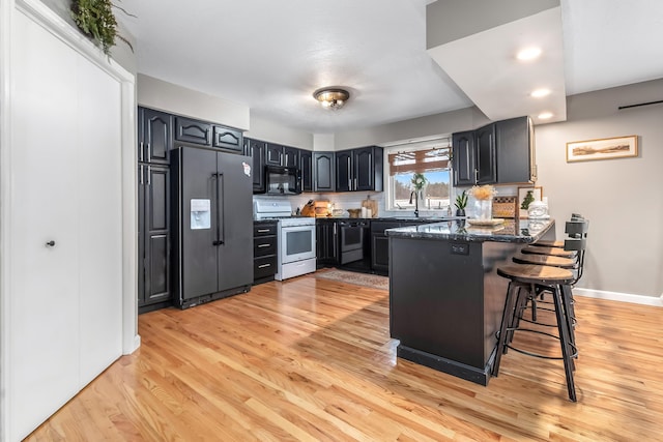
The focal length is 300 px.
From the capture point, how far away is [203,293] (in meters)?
3.41

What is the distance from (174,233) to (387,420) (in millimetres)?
2869

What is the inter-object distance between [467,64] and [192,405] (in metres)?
2.90

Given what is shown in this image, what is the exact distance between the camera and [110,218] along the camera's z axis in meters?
2.06

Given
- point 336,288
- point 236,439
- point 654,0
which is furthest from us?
point 336,288

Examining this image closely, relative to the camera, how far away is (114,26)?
196cm

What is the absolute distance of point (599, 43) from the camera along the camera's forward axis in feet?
8.35

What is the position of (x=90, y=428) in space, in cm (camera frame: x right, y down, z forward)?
(-119, 102, 148)

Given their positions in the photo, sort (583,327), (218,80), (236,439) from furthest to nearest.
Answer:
(218,80)
(583,327)
(236,439)

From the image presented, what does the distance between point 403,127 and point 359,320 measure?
10.9ft

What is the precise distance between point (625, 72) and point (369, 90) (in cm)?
263

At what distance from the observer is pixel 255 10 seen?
214 centimetres

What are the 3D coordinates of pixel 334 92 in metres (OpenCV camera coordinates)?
(0.03, -1.52, 3.54)

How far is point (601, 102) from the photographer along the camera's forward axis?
139 inches

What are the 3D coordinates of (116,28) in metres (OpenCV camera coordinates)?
(-1.54, -1.38, 2.14)

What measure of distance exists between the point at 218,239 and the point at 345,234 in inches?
84.1

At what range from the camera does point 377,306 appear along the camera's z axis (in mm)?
3268

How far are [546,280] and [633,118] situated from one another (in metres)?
3.14

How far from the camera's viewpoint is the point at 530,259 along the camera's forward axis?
91.5 inches

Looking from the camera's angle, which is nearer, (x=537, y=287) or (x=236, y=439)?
(x=236, y=439)

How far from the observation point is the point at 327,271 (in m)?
5.11

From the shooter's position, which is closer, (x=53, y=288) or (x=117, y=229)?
(x=53, y=288)

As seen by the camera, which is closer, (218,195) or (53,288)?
(53,288)
